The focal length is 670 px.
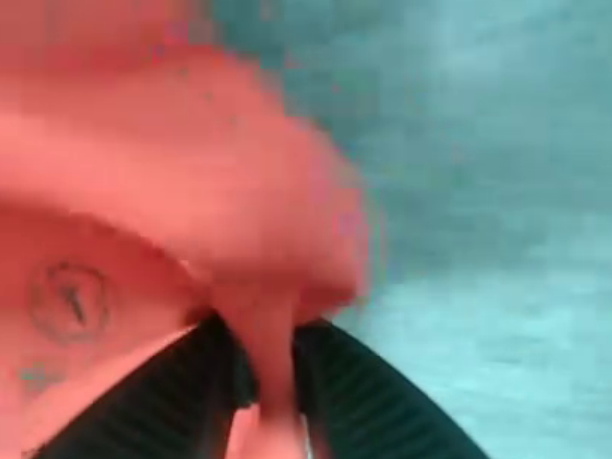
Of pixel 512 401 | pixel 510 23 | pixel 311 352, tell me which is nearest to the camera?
pixel 510 23

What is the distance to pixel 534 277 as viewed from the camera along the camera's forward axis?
0.130m

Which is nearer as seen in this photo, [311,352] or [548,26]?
[548,26]

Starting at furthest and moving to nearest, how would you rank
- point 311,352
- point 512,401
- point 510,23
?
point 512,401
point 311,352
point 510,23

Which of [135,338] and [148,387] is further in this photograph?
[135,338]

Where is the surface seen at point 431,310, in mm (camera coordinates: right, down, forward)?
(25, 16, 136)

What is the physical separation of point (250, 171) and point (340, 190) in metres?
0.016

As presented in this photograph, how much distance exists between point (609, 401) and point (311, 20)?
11.0 cm

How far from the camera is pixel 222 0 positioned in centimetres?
9.8

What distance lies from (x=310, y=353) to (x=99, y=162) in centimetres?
4.8

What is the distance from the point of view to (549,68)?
0.103m

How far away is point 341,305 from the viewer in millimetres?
129

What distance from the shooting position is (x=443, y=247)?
0.412 ft

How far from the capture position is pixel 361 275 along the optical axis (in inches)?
4.94

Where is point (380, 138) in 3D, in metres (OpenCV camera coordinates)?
(0.012, -0.015, 0.111)

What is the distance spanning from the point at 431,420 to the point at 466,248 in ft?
0.124

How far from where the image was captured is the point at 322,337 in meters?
0.122

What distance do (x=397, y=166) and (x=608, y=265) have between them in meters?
0.047

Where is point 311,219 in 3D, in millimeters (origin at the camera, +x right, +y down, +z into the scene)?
(1, -2, 114)

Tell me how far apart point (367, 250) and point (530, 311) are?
1.51 inches

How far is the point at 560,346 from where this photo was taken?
141mm

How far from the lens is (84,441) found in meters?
0.093

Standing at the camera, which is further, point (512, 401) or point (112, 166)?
point (512, 401)
